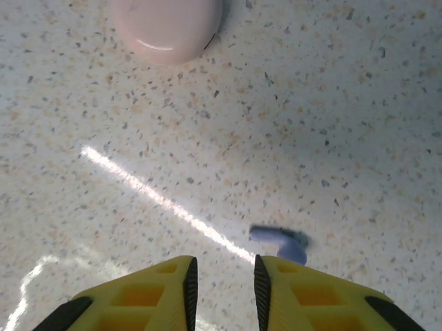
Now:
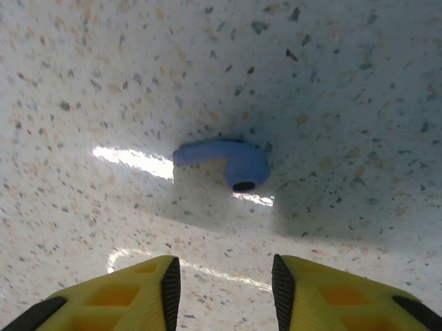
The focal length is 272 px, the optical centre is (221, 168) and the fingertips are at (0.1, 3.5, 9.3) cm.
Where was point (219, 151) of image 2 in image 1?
[278, 239]
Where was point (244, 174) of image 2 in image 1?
[290, 257]
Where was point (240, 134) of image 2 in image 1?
[292, 231]
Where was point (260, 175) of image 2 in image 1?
[298, 260]
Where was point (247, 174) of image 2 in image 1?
[292, 257]
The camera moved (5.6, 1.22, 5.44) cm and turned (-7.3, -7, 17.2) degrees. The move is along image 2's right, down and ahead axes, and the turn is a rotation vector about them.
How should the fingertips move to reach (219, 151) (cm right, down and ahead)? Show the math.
Match in image 1: (278, 239)
Lens distortion: small
Corrected for the turn = (278, 239) rotated by (7.3, 7, -17.2) degrees = (326, 180)
Parallax in x = 326 - 219 = 107 px
Pixels from centre = 326 - 221 = 105 px
Depth = (focal length * move right - pixels from centre * move ahead) / parallax = (272 * 5.6 - 105 * 5.44) / 107 = (1523.2 - 571.2) / 107 = 952 / 107 = 8.9 cm
Right of the camera = (x - centre x) * depth / focal length = (219 - 221) * 8.9 / 272 = -0.1 cm
Down from the camera = (y - centre y) * depth / focal length = (151 - 168) * 8.9 / 272 = -0.6 cm
From the fingertips = (right, down, depth) - fingertips = (-0.1, -0.6, 8.9) - (0.1, 3.5, 9.3) = (-0.2, -4.1, -0.4) cm
Between the fingers? no
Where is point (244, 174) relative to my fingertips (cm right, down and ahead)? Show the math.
Match in image 1: (290, 257)
Lens distortion: small
Corrected for the turn = (290, 257) rotated by (7.3, 7, -17.2) degrees = (343, 194)
Parallax in x = 343 - 244 = 99 px
Pixels from centre = 343 - 221 = 122 px
Depth = (focal length * move right - pixels from centre * move ahead) / parallax = (272 * 5.6 - 122 * 5.44) / 99 = (1523.2 - 663.68) / 99 = 859.52 / 99 = 8.7 cm
Right of the camera = (x - centre x) * depth / focal length = (244 - 221) * 8.7 / 272 = 0.7 cm
Down from the camera = (y - centre y) * depth / focal length = (174 - 168) * 8.7 / 272 = 0.2 cm
From the fingertips = (right, down, depth) - fingertips = (0.7, 0.2, 8.7) - (0.1, 3.5, 9.3) = (0.6, -3.3, -0.6) cm
Between the fingers? no
